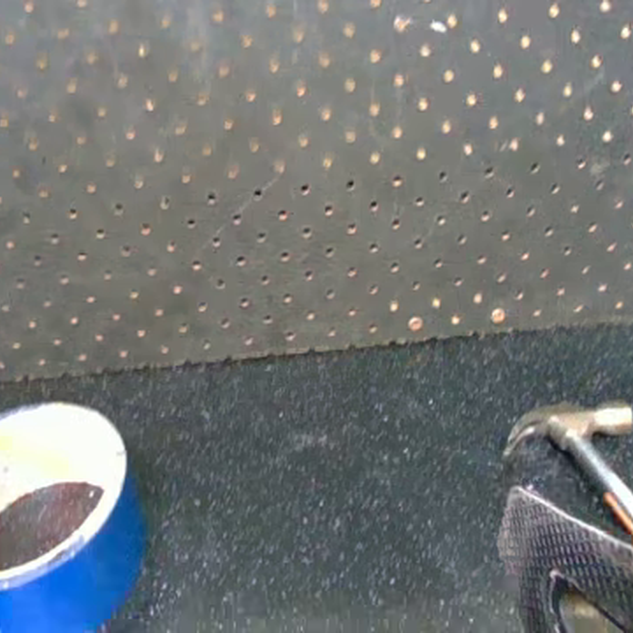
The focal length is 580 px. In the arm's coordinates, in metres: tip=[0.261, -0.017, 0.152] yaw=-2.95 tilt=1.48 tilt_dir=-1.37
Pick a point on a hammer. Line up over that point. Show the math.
Hammer: pixel (563, 422)
Going straight down, the gripper lands: below the image
Error right in the image ~ 0.146 m
Error up in the image ~ 0.141 m
Image right, in the arm's axes = (cos(yaw), sin(yaw)) = (cos(-2.95), sin(-2.95)) = (-0.982, -0.190)
Image up, in the arm's axes = (-sin(yaw), cos(yaw)) = (0.190, -0.982)
Move = error right * image right + error up * image up = 0.146 * (-0.982, -0.190) + 0.141 * (0.190, -0.982) = (-0.117, -0.166) m
New position = tip + move = (0.261, -0.017) + (-0.117, -0.166) = (0.144, -0.183) m
Distance to move = sqrt((-0.117)**2 + (-0.166)**2) = 0.203 m
Lined up before the move (within 0.02 m)? 0.203 >= 0.02, so no
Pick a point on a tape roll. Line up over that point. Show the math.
Tape roll: pixel (32, 468)
Going straight down, the gripper lands: below the image
Error right in the image ~ -0.110 m
Error up in the image ~ 0.122 m
Image right, in the arm's axes = (cos(yaw), sin(yaw)) = (cos(-2.95), sin(-2.95)) = (-0.982, -0.190)
Image up, in the arm's axes = (-sin(yaw), cos(yaw)) = (0.190, -0.982)
Move = error right * image right + error up * image up = -0.110 * (-0.982, -0.190) + 0.122 * (0.190, -0.982) = (0.131, -0.099) m
New position = tip + move = (0.261, -0.017) + (0.131, -0.099) = (0.392, -0.116) m
Distance to move = sqrt(0.131**2 + (-0.099)**2) = 0.164 m
Lined up before the move (within 0.02 m)? 0.164 >= 0.02, so no
